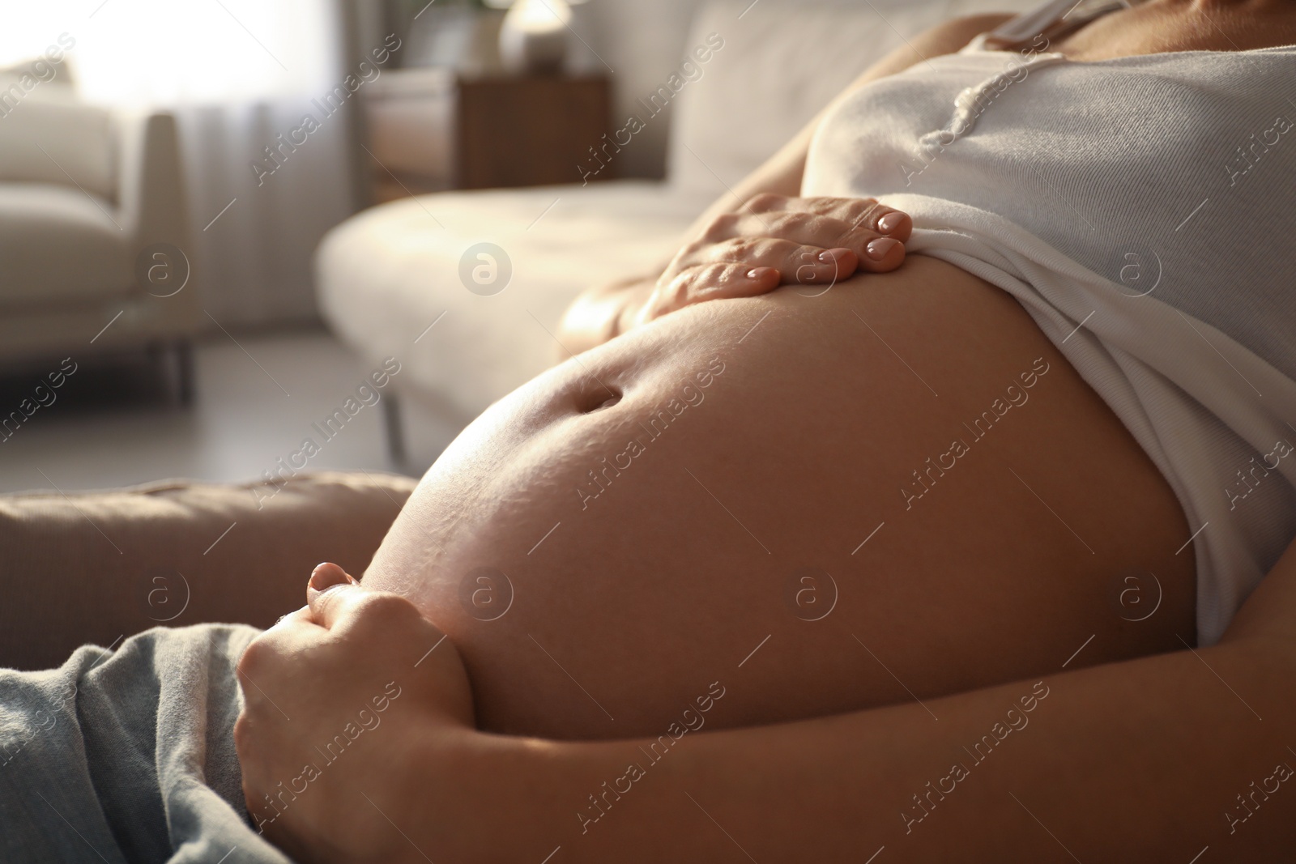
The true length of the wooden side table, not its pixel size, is 0.52 metres.
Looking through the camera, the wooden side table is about 3.23 metres away.
